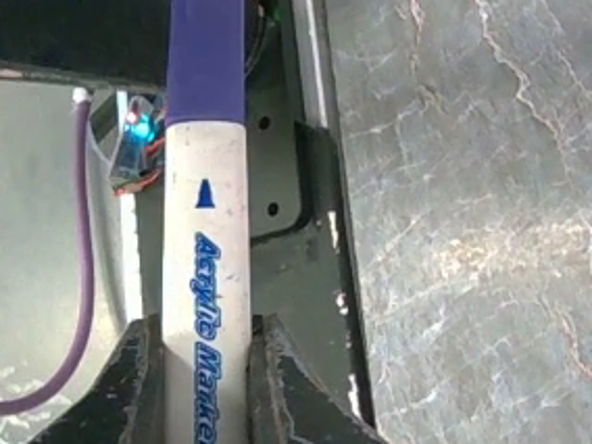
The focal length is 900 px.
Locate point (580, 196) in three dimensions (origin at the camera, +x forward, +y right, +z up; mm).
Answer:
(326, 99, 9)

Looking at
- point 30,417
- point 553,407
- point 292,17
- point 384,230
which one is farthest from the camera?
point 30,417

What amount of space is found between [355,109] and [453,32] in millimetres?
51

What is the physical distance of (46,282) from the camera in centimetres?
48.7

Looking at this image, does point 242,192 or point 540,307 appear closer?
point 242,192

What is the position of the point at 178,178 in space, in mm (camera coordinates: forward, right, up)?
(138, -18, 7)

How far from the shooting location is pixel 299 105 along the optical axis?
39.8 centimetres

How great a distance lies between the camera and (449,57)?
365 mm

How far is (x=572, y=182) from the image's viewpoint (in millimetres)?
329

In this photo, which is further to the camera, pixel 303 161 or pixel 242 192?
pixel 303 161

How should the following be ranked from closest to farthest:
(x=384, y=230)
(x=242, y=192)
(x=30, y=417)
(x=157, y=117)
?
1. (x=242, y=192)
2. (x=384, y=230)
3. (x=157, y=117)
4. (x=30, y=417)

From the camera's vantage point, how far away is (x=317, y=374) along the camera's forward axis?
1.243 ft

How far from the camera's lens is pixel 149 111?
0.450 meters

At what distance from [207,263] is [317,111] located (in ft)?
0.894

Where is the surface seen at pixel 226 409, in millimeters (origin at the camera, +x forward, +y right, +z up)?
(122, -10, -26)

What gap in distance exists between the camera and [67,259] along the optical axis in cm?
47.8

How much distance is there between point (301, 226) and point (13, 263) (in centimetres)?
20.1

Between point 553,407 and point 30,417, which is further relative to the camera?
point 30,417

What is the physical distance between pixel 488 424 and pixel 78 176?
260 millimetres

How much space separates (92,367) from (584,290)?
0.249m

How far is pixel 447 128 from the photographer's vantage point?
1.183 feet

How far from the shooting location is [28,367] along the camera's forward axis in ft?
1.597
